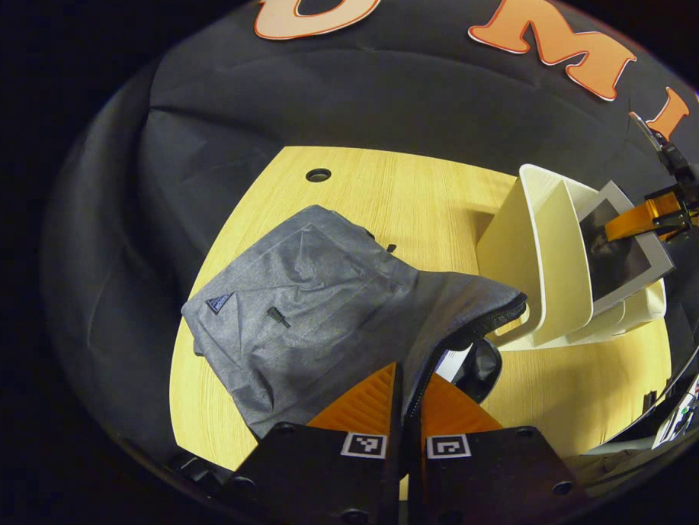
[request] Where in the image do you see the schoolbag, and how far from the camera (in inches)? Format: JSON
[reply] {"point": [313, 313], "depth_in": 12.0}
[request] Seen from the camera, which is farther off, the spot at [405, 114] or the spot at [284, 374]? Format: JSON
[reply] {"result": "spot at [405, 114]"}
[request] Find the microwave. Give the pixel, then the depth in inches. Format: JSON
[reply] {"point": null, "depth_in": null}
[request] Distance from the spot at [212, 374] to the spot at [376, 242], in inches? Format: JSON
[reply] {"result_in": 13.5}
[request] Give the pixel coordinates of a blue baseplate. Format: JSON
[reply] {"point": null}
